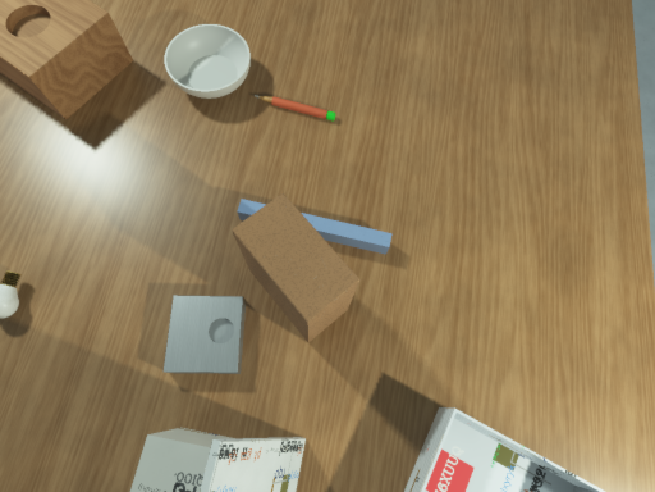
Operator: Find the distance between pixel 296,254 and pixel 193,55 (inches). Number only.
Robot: 11.6
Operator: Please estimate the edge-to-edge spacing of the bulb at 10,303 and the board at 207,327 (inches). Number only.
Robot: 5.1
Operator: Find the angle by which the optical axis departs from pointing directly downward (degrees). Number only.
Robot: 20
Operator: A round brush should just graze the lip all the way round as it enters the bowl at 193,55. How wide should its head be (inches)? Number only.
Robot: 3.2
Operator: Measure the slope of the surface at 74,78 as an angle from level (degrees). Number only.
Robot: 90
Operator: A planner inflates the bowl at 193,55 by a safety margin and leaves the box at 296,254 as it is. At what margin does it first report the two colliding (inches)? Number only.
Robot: 6.4
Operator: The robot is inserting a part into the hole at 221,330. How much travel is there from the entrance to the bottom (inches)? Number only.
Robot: 0.2
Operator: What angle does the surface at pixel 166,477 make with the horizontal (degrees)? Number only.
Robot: 0
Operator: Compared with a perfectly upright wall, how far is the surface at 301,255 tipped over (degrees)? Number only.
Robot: 90
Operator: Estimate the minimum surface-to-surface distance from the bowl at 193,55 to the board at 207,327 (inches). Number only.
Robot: 7.8
